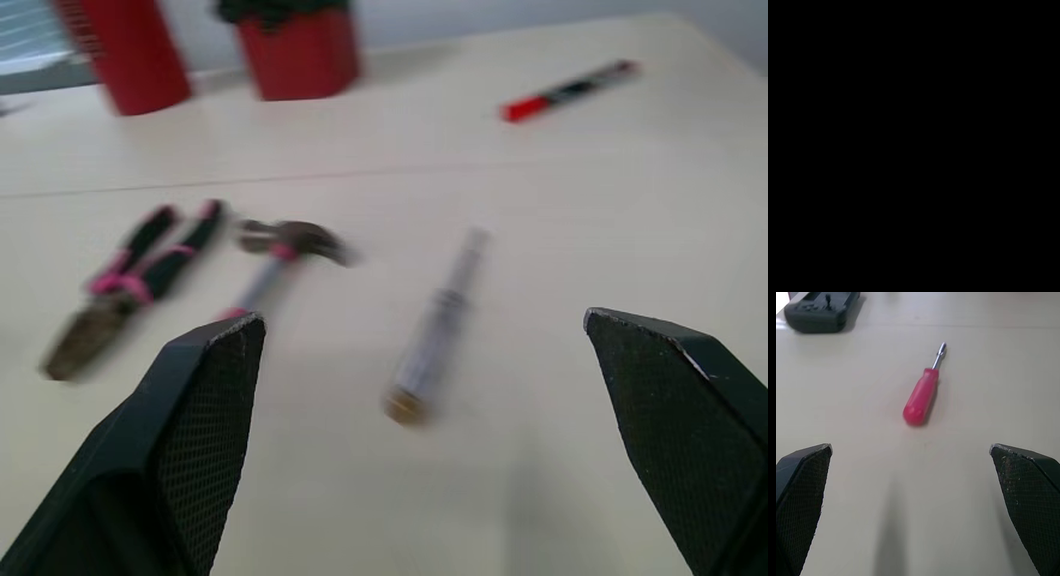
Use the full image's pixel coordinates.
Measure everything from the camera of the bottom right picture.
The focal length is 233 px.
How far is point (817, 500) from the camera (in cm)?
8.3
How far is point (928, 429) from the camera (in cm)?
22.3
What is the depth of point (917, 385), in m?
0.247
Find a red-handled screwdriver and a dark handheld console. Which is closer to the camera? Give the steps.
Red-handled screwdriver: pixel (922, 401), depth ≈ 22.6 cm
Dark handheld console: pixel (821, 306), depth ≈ 39.2 cm
Comparison: 22.6 < 39.2
Answer: red-handled screwdriver
